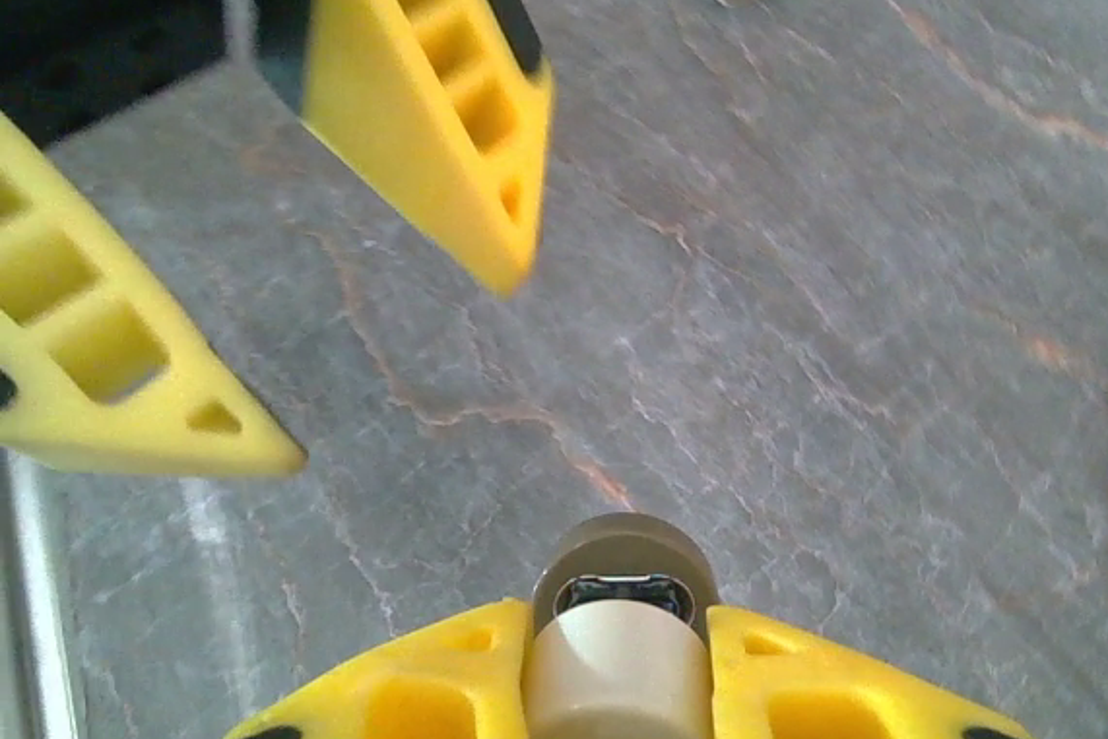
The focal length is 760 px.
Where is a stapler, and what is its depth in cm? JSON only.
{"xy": [616, 695], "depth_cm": 6.8}
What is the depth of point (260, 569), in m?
0.252
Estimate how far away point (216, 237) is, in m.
0.297
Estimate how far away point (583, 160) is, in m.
0.318
